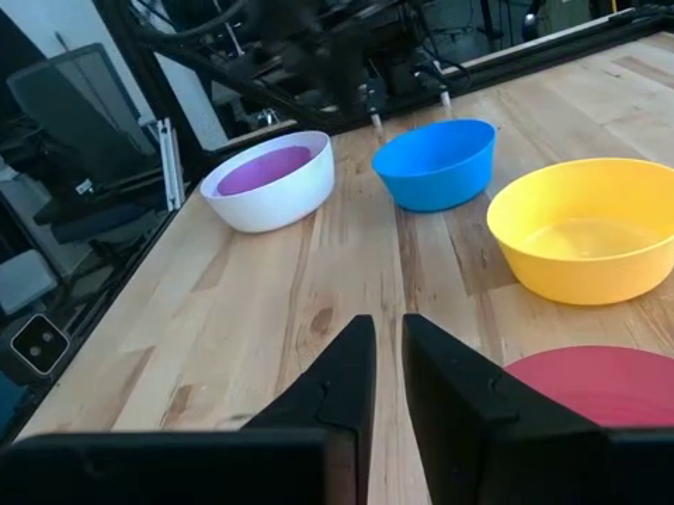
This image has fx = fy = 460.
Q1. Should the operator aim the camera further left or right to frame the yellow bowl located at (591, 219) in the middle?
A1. right

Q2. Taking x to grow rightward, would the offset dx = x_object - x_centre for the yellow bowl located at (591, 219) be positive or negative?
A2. positive

